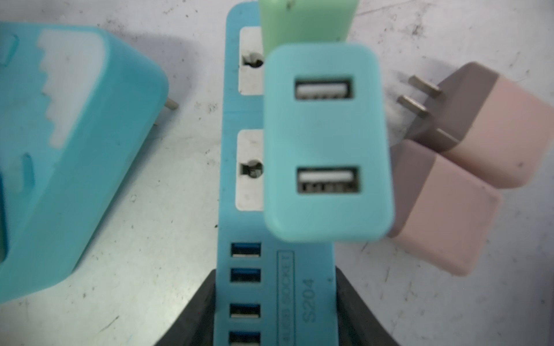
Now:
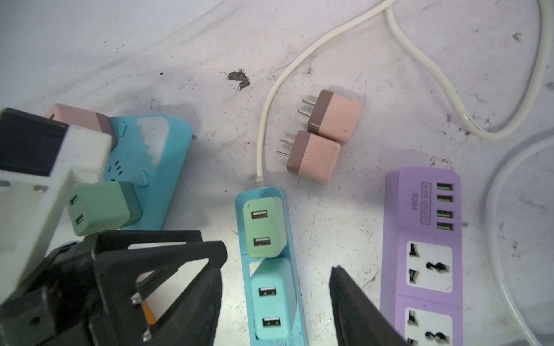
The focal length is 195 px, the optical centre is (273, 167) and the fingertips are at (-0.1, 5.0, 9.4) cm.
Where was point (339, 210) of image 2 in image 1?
[449, 324]
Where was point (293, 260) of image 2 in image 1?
out of view
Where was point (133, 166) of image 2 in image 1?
[10, 139]
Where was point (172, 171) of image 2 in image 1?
[104, 166]
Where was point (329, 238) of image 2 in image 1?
out of view
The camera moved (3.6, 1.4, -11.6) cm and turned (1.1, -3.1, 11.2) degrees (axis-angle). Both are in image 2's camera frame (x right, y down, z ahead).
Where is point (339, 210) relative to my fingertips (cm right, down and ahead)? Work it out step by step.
Same point in image 1: (449, 324)
Lens distortion: small
Corrected for the turn = (449, 324) rotated by (-1.1, 3.1, -11.2) degrees = (502, 298)
Parallax in x = 502 - 339 = 163 px
Pixels from centre = 502 - 273 = 229 px
Depth = (focal length · move right - pixels from centre · move ahead) / parallax = (195 · 3.6 - 229 · (-11.6)) / 163 = (702 - (-2656.4)) / 163 = 3358.4 / 163 = 20.6 cm
Right of the camera ≈ 7.0 cm
Down from the camera ≈ 4.3 cm
From the fingertips = (right, down, depth) - fingertips = (7.0, 4.3, 20.6) - (-0.1, 5.0, 9.4) = (7.1, -0.7, 11.2) cm
Between the fingers? no
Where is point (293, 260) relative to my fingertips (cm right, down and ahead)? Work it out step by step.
Same point in image 1: out of view, so can't triangulate
Estimated depth ≈ 19.0 cm
Right of the camera ≈ 2.0 cm
Down from the camera ≈ 8.5 cm
From the fingertips = (right, down, depth) - fingertips = (2.0, 8.5, 19.0) - (-0.1, 5.0, 9.4) = (2.1, 3.5, 9.6) cm
Between the fingers? no
